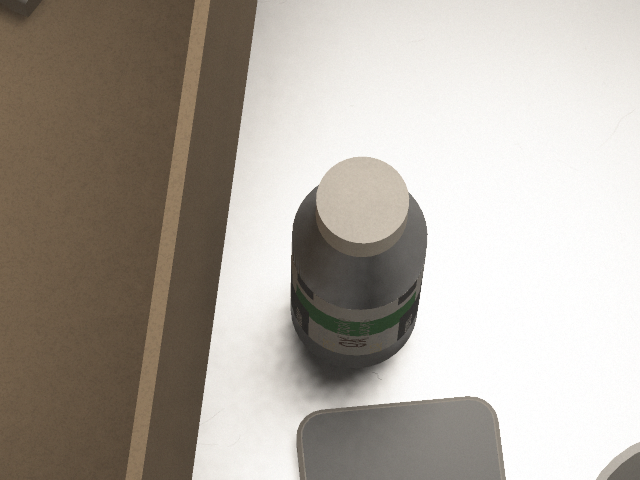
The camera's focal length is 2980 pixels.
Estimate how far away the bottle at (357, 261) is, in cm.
98.6
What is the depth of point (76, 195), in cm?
107.2
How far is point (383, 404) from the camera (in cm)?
104.2
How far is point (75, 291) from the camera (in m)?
1.059
